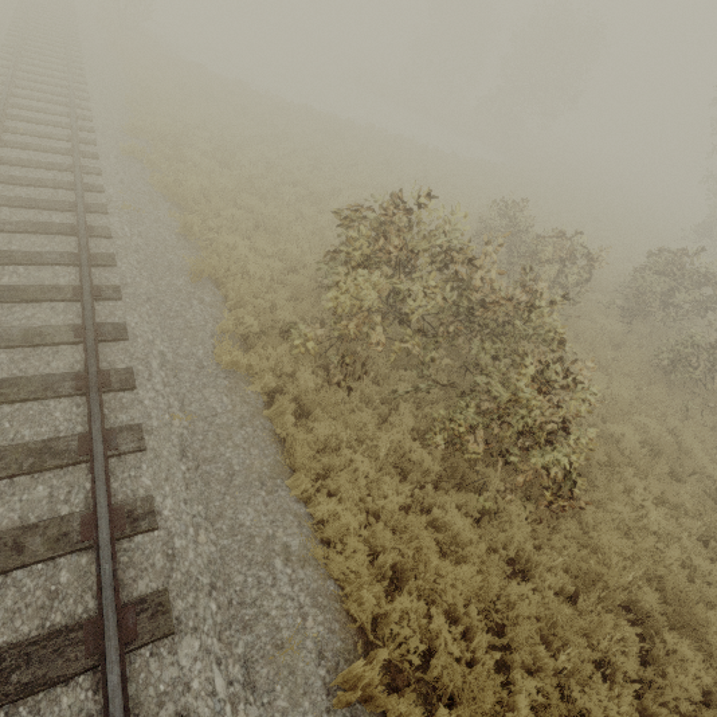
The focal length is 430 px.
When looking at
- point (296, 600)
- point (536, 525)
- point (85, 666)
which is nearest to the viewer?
point (85, 666)

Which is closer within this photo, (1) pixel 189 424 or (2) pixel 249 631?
(2) pixel 249 631

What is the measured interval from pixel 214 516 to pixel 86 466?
5.00 feet

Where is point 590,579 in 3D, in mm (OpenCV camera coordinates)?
(3386, 3204, 6348)

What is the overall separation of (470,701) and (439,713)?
36 centimetres

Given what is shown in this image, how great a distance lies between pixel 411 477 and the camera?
684cm

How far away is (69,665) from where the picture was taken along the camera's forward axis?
12.3 feet

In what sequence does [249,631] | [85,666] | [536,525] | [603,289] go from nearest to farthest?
1. [85,666]
2. [249,631]
3. [536,525]
4. [603,289]

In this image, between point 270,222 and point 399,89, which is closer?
point 270,222

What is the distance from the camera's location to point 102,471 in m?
4.80

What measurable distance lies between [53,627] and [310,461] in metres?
3.28

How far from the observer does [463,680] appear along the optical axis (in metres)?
4.74

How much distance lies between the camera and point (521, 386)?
6083 millimetres

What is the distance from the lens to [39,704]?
3.57 metres

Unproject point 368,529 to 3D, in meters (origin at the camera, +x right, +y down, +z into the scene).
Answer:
(0.14, 2.21, 5.73)

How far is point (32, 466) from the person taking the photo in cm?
482

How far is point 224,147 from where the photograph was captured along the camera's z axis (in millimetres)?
15174

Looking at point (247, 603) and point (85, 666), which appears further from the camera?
point (247, 603)
